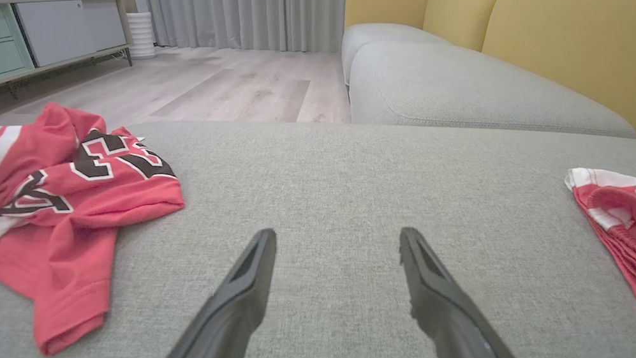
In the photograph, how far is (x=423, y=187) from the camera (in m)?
0.27

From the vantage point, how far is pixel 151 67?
2634mm

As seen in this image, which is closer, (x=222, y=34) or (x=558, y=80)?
(x=558, y=80)

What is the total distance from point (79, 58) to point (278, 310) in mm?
2626

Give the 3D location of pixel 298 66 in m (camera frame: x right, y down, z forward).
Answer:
(-0.159, -0.973, 2.836)

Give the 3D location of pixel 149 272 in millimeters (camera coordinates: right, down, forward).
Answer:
(-104, 58, 193)

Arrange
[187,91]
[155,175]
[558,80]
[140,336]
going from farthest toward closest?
[187,91] → [558,80] → [155,175] → [140,336]

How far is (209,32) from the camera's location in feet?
11.89

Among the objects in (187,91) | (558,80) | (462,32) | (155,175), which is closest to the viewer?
(155,175)

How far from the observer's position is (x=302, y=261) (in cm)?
19.6

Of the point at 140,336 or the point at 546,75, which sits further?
the point at 546,75

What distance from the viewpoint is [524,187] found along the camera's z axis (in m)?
0.27

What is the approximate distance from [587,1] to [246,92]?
1.68 meters

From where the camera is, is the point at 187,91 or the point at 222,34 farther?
the point at 222,34

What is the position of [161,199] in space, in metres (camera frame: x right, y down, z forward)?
(-0.118, 0.016, 0.242)

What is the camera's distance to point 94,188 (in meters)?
0.24

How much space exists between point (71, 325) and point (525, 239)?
0.28m

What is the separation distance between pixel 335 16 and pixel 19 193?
3.69 meters

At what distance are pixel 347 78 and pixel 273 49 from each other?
2.06m

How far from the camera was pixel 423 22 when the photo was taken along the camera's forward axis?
257.6 cm

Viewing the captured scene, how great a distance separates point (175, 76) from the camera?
238.5cm

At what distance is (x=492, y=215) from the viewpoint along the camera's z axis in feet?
0.76

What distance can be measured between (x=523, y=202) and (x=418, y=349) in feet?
0.55
